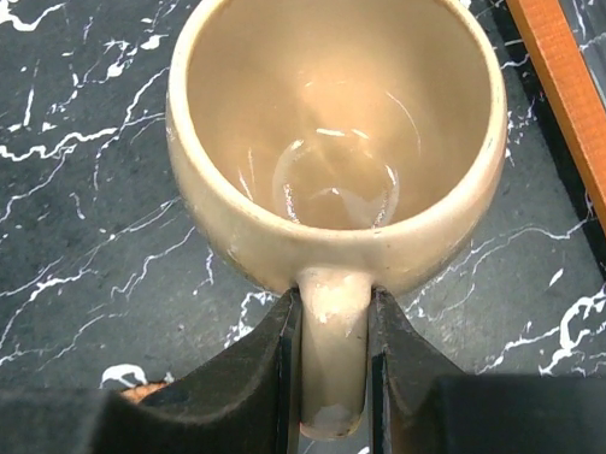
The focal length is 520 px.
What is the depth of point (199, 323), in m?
0.252
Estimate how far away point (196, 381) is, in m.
0.080
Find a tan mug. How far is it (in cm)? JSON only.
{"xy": [336, 107], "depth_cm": 17.7}
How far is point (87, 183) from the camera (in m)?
0.249
